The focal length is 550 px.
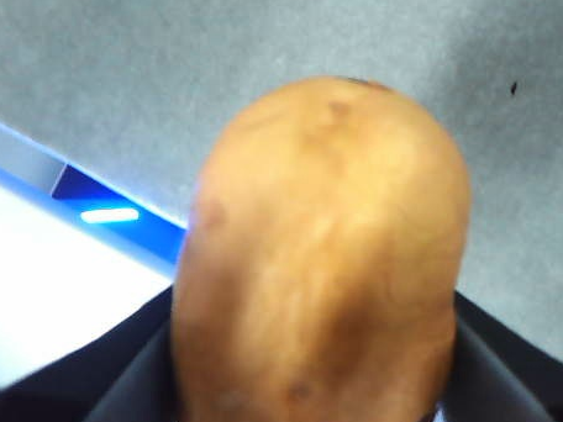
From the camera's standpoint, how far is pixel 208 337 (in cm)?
9.2

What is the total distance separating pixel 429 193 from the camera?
3.55 inches

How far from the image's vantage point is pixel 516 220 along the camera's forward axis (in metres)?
0.263

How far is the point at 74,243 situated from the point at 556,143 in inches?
9.59

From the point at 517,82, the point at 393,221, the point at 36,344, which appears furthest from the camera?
the point at 36,344

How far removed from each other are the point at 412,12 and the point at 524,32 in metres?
0.053

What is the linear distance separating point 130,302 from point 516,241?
197 mm

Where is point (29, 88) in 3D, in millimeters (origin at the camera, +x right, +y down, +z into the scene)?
(-125, -61, 285)

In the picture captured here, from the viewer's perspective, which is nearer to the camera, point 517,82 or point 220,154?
point 220,154

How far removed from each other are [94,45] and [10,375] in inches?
7.01

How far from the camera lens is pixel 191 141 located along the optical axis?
0.278 metres

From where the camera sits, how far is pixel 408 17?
25.7cm

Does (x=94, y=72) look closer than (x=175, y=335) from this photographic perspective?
No

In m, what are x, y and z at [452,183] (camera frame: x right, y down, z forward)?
(0.030, -0.005, 0.095)

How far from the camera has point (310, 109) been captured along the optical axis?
0.094 m

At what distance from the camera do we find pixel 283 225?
86 millimetres

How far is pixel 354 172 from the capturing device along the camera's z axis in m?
0.087

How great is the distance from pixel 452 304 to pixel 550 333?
0.650 feet

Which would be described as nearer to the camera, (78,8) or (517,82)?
(517,82)

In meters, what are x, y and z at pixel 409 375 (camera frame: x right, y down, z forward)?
(0.021, 0.027, 0.092)

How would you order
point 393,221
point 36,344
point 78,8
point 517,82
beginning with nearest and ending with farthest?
point 393,221
point 517,82
point 78,8
point 36,344

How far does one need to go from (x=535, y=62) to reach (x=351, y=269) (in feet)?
0.704

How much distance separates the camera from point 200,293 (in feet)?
0.305
